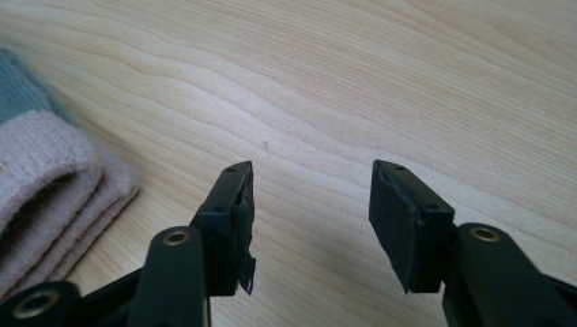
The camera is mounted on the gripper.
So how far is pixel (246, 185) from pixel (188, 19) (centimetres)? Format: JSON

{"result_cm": 16}

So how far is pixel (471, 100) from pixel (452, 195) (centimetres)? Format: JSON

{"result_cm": 6}

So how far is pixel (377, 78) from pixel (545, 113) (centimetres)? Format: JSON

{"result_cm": 9}

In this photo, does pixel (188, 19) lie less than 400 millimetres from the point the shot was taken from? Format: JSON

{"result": true}

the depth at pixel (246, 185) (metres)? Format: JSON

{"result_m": 0.09}

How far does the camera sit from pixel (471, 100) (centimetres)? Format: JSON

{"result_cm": 16}

